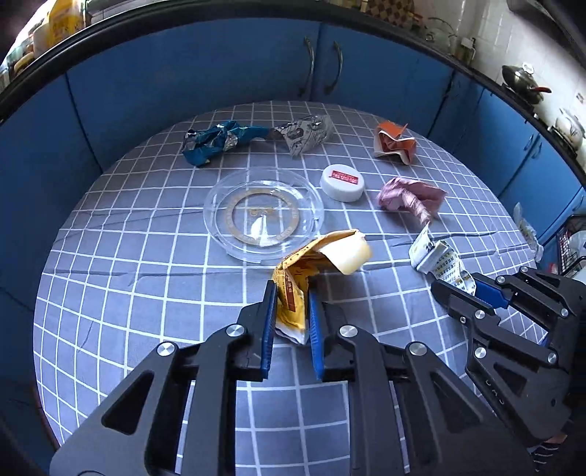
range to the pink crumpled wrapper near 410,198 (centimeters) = 16
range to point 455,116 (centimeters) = 85
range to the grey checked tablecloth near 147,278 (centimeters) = 13
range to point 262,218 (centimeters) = 17
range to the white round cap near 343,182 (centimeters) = 19
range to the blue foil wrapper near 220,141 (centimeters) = 20
